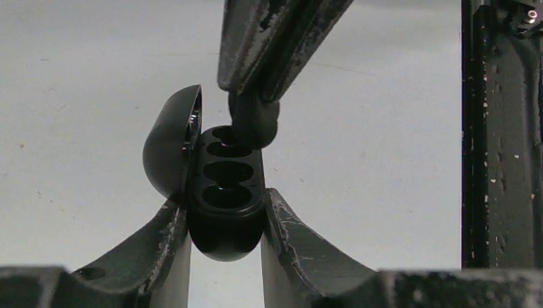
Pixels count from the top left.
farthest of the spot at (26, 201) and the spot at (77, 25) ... The spot at (77, 25)
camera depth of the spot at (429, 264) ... 15.6 inches
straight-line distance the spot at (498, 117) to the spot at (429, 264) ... 6.9 inches
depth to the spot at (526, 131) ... 17.4 inches
